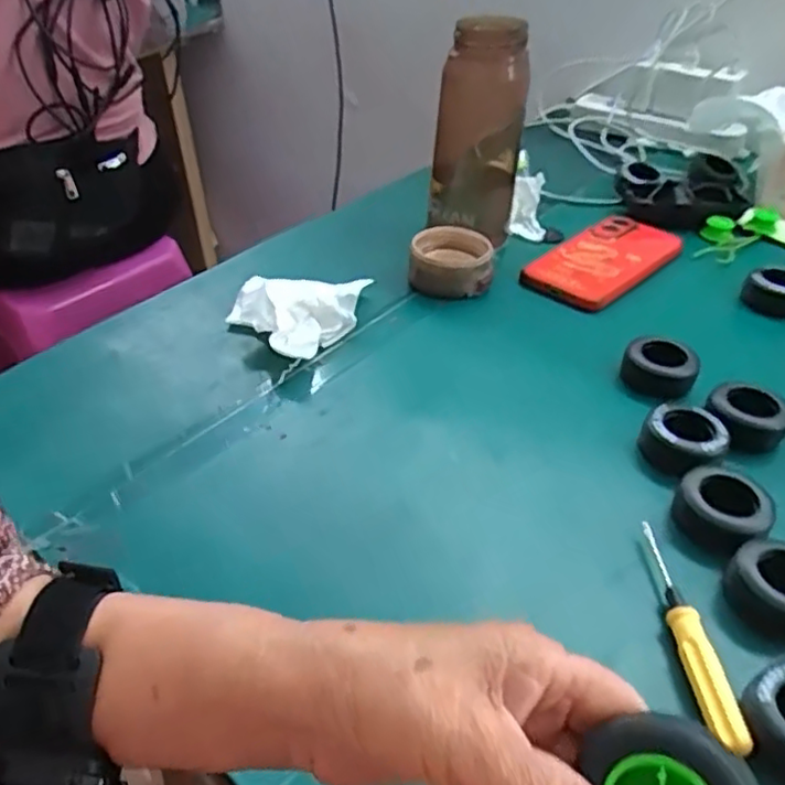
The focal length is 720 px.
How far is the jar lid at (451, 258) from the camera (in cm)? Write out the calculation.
Edge pixels: (408, 262), (494, 262)
Actual span across the view ≈ 7.4 cm
Span in the image = 494 - 408 = 86 px
Distance = focal length * actual span / span in the image = 720 * 7.4 / 86 = 62.0 cm
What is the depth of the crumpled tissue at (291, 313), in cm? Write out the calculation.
Edge pixels: (226, 318), (356, 321)
Actual span across the view ≈ 10.3 cm
Span in the image = sqrt((356 - 226)^2 + (321 - 318)^2) = 130 px
Distance = focal length * actual span / span in the image = 720 * 10.3 / 130 = 57.0 cm
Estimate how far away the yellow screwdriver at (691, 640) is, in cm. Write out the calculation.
Edge pixels: (641, 522), (739, 756)
Actual span across the view ≈ 12.6 cm
Span in the image = sqrt((739 - 641)^2 + (756 - 522)^2) = 254 px
Distance = focal length * actual span / span in the image = 720 * 12.6 / 254 = 35.7 cm
